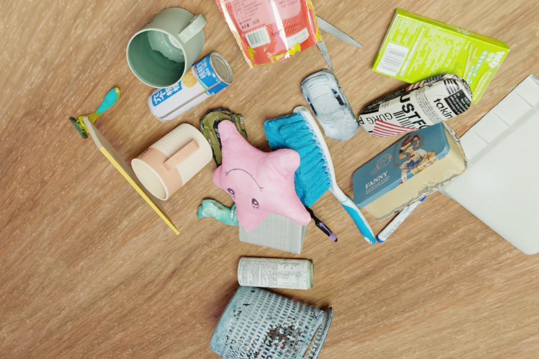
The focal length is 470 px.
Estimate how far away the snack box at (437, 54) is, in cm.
64.4
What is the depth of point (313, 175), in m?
0.75
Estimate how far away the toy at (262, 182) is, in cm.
73.0
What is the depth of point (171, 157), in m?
0.71
